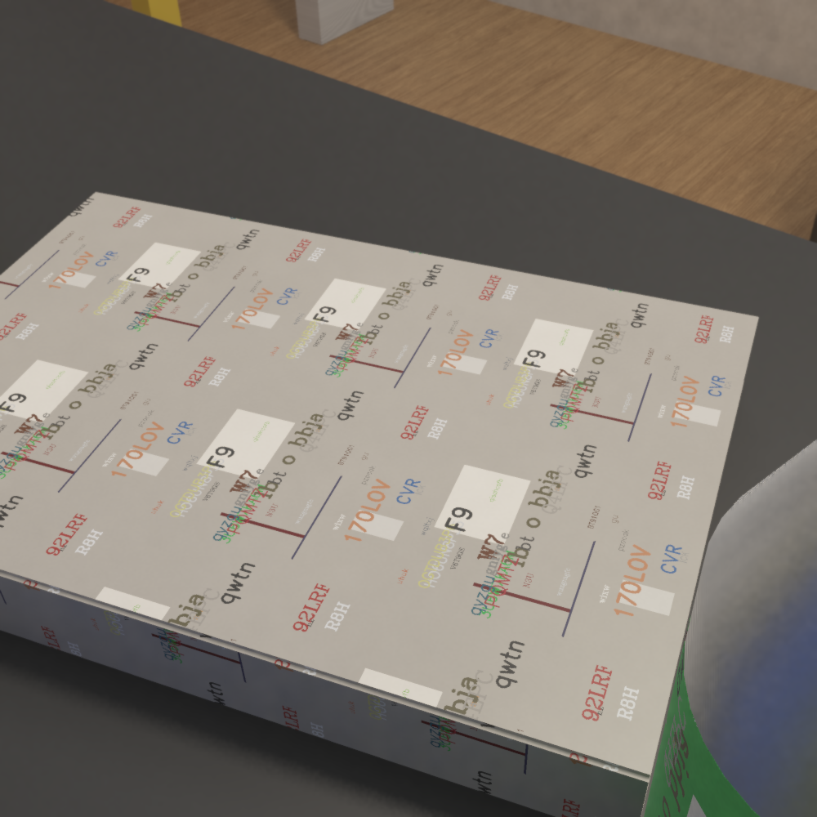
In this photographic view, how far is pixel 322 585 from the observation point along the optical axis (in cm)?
23.2

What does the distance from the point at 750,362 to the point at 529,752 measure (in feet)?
0.529

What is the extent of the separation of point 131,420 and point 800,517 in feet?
0.639

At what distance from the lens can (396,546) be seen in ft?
0.785

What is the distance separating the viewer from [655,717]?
205 mm

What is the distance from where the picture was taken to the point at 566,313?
0.302 metres

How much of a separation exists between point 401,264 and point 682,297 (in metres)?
0.094

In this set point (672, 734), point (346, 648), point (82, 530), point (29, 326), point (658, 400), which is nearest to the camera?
point (672, 734)

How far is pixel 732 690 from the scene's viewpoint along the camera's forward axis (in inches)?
4.67

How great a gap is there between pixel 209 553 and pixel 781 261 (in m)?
0.223

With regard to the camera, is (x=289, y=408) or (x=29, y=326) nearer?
(x=289, y=408)

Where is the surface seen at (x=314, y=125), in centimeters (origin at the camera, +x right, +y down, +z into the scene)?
(-3.8, -11.6, 44.3)

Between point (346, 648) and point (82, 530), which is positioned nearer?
point (346, 648)

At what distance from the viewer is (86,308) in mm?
310

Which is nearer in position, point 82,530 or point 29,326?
point 82,530

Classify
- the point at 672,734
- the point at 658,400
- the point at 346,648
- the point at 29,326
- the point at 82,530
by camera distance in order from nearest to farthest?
the point at 672,734 < the point at 346,648 < the point at 82,530 < the point at 658,400 < the point at 29,326

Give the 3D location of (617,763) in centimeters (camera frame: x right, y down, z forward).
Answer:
(3.8, 6.5, 19.8)

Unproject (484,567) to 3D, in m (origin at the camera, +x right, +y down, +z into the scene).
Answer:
(0.016, 0.035, 0.234)

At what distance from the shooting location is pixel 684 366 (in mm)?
283

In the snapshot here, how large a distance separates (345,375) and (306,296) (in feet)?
0.126

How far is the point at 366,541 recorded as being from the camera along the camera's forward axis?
0.790ft

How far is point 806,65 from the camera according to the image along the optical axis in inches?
99.13

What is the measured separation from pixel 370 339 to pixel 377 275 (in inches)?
1.20
